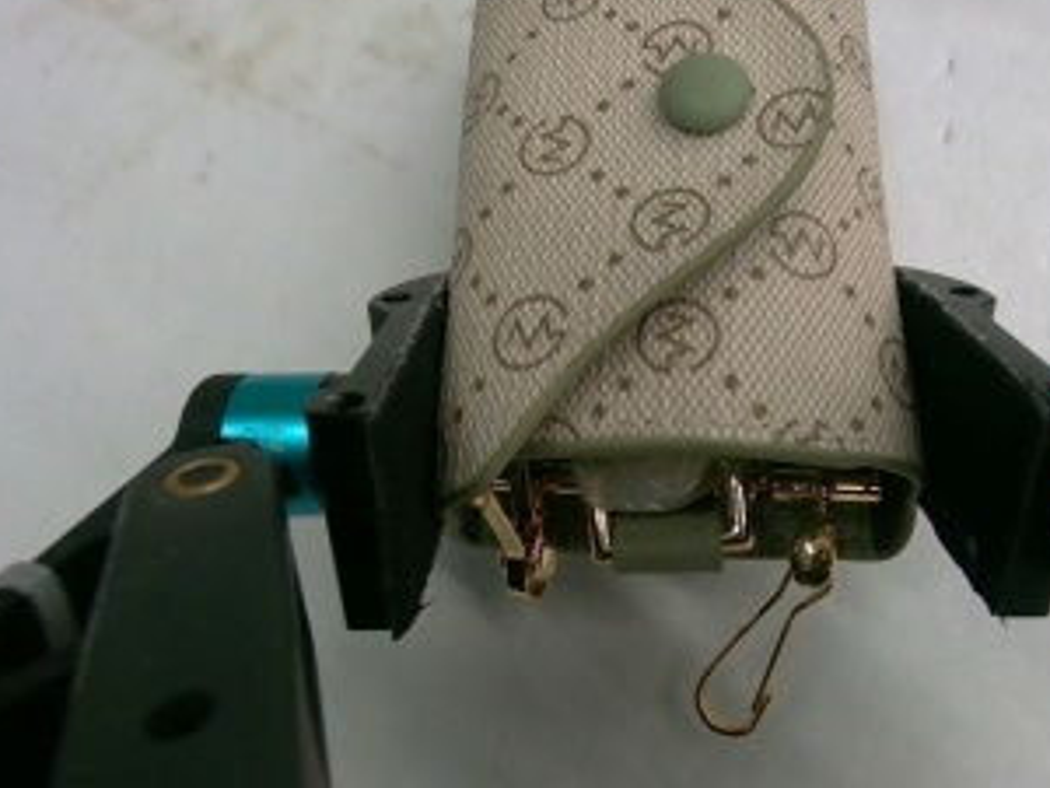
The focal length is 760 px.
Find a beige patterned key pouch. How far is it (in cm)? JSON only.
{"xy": [677, 323], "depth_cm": 8.4}
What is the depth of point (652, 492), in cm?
8.6
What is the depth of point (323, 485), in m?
0.072
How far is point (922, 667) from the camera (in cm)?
10.7
